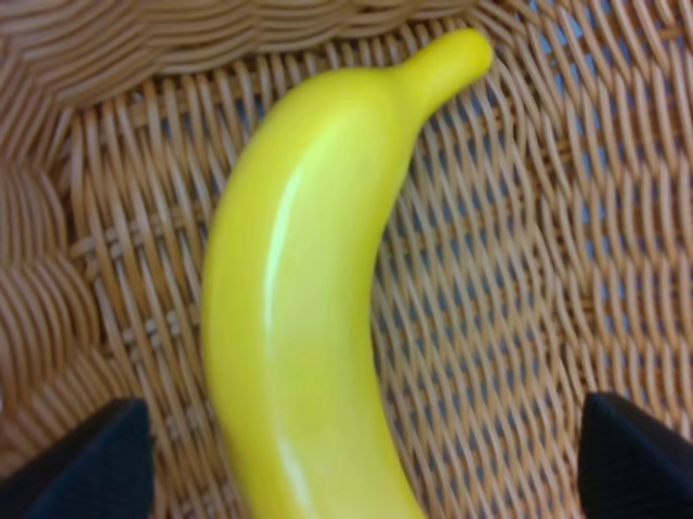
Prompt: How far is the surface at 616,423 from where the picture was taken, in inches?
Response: Close to 4.1 inches.

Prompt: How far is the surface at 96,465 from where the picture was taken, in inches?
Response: Close to 3.8 inches.

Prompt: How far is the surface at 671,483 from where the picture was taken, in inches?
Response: Close to 3.5 inches.

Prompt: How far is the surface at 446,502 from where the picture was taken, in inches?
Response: Close to 8.6 inches.

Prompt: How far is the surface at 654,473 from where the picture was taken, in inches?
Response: Close to 3.7 inches.

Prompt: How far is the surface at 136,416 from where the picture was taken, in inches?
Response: Close to 4.4 inches.

